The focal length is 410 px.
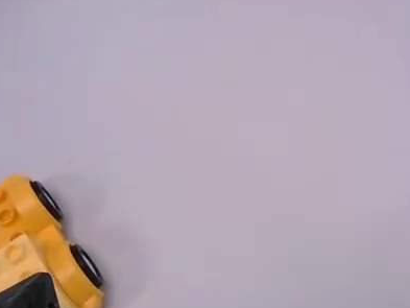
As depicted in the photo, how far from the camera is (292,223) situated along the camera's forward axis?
24.4cm

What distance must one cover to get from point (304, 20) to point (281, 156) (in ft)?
0.419

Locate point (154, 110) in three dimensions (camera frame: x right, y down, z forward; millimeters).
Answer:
(-35, -31, 291)

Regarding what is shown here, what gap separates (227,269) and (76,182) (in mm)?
111

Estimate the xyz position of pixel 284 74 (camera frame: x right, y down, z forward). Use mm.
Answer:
(59, -59, 298)

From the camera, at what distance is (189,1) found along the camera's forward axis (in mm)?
341

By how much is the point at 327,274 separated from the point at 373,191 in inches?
2.45

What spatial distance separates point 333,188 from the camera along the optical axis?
253 mm

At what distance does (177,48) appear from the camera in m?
0.317

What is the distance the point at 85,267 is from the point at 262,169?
117 millimetres

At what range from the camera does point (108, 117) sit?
29.2cm

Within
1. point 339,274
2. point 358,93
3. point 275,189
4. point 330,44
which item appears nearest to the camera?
point 339,274

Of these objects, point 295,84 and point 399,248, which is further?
point 295,84

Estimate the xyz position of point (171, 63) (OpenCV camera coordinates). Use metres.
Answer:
(-0.024, -0.068, 0.311)

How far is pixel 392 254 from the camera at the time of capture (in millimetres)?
230

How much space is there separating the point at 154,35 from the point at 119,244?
0.166 meters

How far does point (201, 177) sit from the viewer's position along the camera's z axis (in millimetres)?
264

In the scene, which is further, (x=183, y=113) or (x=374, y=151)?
(x=183, y=113)

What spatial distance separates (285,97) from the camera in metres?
0.289

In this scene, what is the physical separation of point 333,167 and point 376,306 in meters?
0.087

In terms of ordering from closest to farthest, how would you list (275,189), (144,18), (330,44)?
(275,189)
(330,44)
(144,18)

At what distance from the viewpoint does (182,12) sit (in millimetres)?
336
